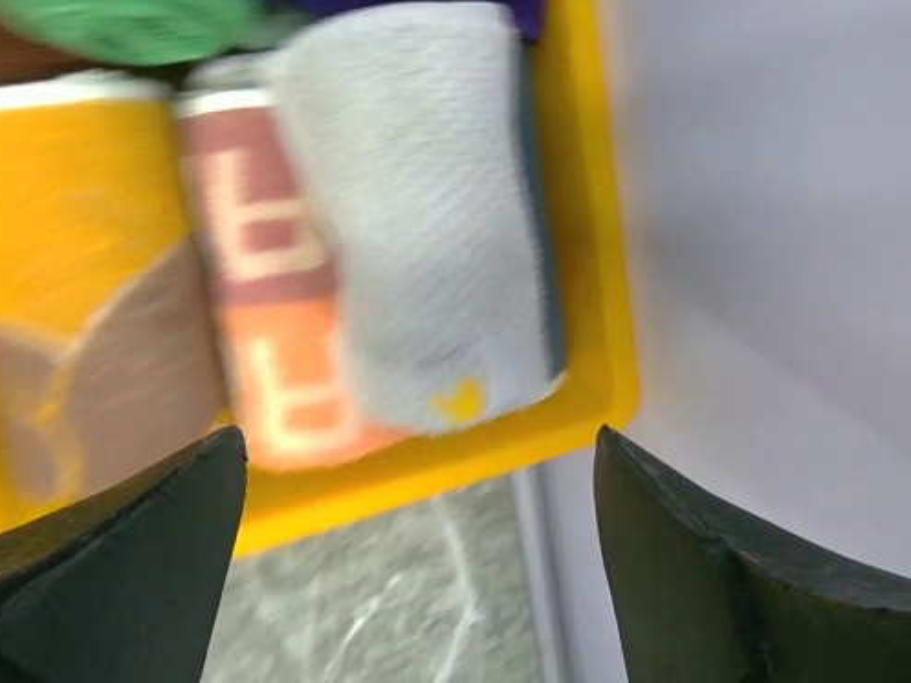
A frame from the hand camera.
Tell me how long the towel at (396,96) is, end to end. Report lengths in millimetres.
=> 117 millimeters
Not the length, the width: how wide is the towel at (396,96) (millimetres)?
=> 60 millimeters
